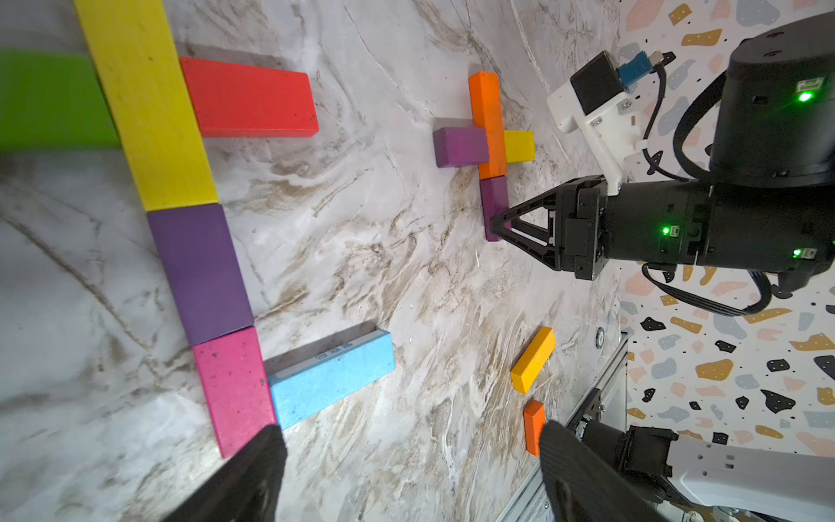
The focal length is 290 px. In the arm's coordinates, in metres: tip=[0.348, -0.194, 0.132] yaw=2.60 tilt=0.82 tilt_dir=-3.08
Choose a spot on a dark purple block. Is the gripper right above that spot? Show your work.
Dark purple block: pixel (189, 231)
Where the gripper would land: (287, 350)
Error right in the picture ≈ -0.048 m
Error up in the picture ≈ 0.066 m
Picture right, in the arm's axes = (cos(yaw), sin(yaw)) = (cos(2.60), sin(2.60)) = (-0.857, 0.516)
Picture up, in the arm's axes = (-sin(yaw), cos(yaw)) = (-0.516, -0.857)
Move = error right · picture right + error up · picture up = -0.048 · (-0.857, 0.516) + 0.066 · (-0.516, -0.857) = (0.007, -0.081) m
Goal = tip + move = (0.348, -0.194) + (0.007, -0.081) = (0.355, -0.275) m
Length of the move = √(0.007² + (-0.081)²) = 0.081 m
Lined up (within 0.02 m)? 0.081 ≥ 0.02, so no
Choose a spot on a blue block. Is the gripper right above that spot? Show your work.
Blue block: pixel (311, 385)
Where the gripper would land: (287, 350)
Error right in the picture ≈ 0.009 m
Error up in the picture ≈ -0.019 m
Picture right, in the arm's axes = (cos(yaw), sin(yaw)) = (cos(2.60), sin(2.60)) = (-0.857, 0.516)
Picture up, in the arm's axes = (-sin(yaw), cos(yaw)) = (-0.516, -0.857)
Move = error right · picture right + error up · picture up = 0.009 · (-0.857, 0.516) + (-0.019) · (-0.516, -0.857) = (0.002, 0.021) m
Goal = tip + move = (0.348, -0.194) + (0.002, 0.021) = (0.350, -0.173) m
Length of the move = √(0.002² + 0.021²) = 0.021 m
Lined up (within 0.02 m)? 0.021 ≥ 0.02, so no
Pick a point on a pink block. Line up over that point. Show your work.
Pink block: pixel (230, 363)
Where the gripper would land: (287, 350)
Error right in the picture ≈ -0.033 m
Error up in the picture ≈ 0.005 m (as if seen from straight overhead; perspective puts the point's pixel below the landing spot)
Picture right, in the arm's axes = (cos(yaw), sin(yaw)) = (cos(2.60), sin(2.60)) = (-0.857, 0.516)
Picture up, in the arm's axes = (-sin(yaw), cos(yaw)) = (-0.516, -0.857)
Move = error right · picture right + error up · picture up = -0.033 · (-0.857, 0.516) + 0.005 · (-0.516, -0.857) = (0.026, -0.021) m
Goal = tip + move = (0.348, -0.194) + (0.026, -0.021) = (0.374, -0.215) m
Length of the move = √(0.026² + (-0.021)²) = 0.033 m
Lined up already (within 0.02 m)? 0.033 ≥ 0.02, so no
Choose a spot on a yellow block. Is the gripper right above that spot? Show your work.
Yellow block: pixel (126, 26)
Where the gripper would land: (287, 350)
Error right in the picture ≈ -0.066 m
Error up in the picture ≈ 0.143 m
Picture right, in the arm's axes = (cos(yaw), sin(yaw)) = (cos(2.60), sin(2.60)) = (-0.857, 0.516)
Picture up, in the arm's axes = (-sin(yaw), cos(yaw)) = (-0.516, -0.857)
Move = error right · picture right + error up · picture up = -0.066 · (-0.857, 0.516) + 0.143 · (-0.516, -0.857) = (-0.017, -0.157) m
Goal = tip + move = (0.348, -0.194) + (-0.017, -0.157) = (0.331, -0.351) m
Length of the move = √((-0.017)² + (-0.157)²) = 0.158 m
Lined up (within 0.02 m)? 0.158 ≥ 0.02, so no
